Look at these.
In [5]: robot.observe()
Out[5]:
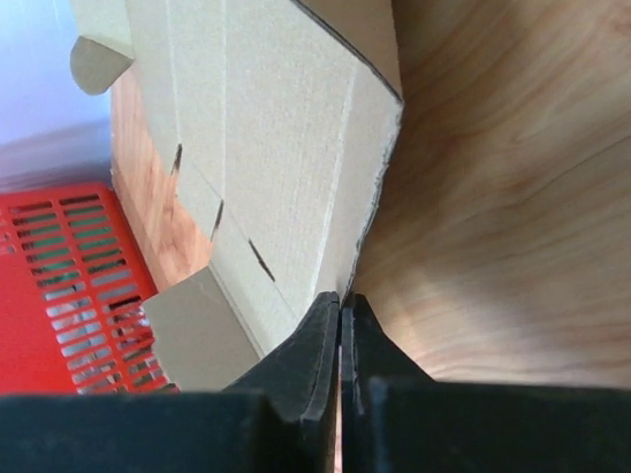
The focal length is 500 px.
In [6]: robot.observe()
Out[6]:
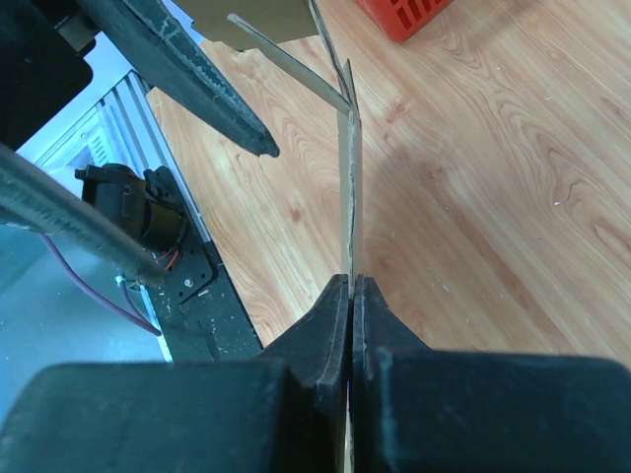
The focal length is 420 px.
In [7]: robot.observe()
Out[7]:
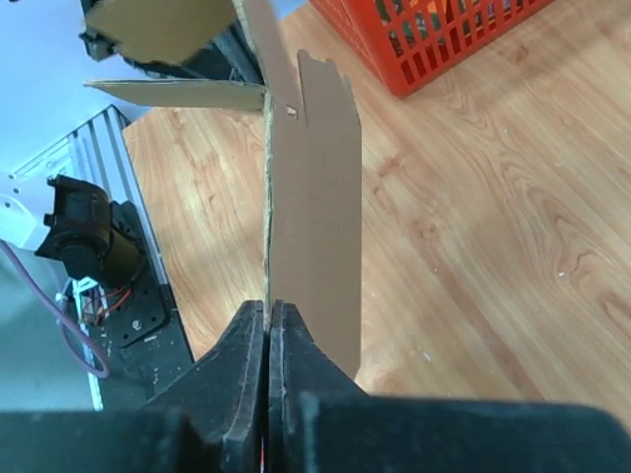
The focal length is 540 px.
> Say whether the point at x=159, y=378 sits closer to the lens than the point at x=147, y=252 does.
Yes
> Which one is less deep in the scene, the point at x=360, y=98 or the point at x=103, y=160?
Closer: the point at x=360, y=98
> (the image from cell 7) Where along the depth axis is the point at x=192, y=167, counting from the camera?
I'd say 0.697 m.
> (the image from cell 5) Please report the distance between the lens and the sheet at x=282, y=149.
Maybe 0.183 m.
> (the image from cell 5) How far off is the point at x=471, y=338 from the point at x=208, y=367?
That's roughly 0.163 m.
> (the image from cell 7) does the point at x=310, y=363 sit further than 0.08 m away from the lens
Yes
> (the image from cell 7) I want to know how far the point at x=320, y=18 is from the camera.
The point at x=320, y=18 sits about 0.736 m away.
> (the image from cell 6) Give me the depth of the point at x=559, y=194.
Somewhere near 0.385 m.
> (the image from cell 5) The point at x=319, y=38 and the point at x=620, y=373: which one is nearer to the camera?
The point at x=620, y=373 is closer to the camera.
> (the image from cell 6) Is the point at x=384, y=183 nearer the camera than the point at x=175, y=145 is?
Yes
